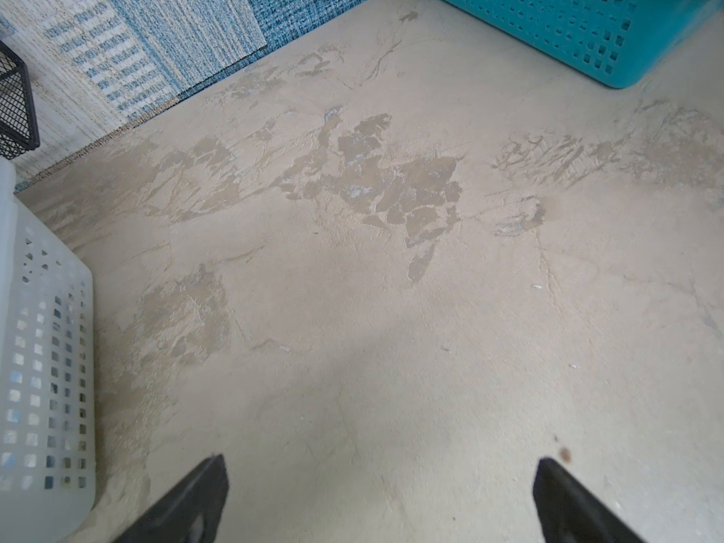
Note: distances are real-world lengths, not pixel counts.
Pixel <254, 265> and pixel <90, 161> are 0.267 m apart.
The distance from the camera to pixel <493, 169> is 0.275 m.
From the lens, pixel <595, 373> is about 0.204 m away.
Of the two, pixel <254, 265> and pixel <90, 161>, the one nearest the camera is pixel <254, 265>.
From the viewpoint of this photo, pixel <377, 434> is 0.219 m away.
Pixel <352, 242> is at a depth of 0.277 m.
The range from the camera to pixel <531, 0> is 0.281 m.
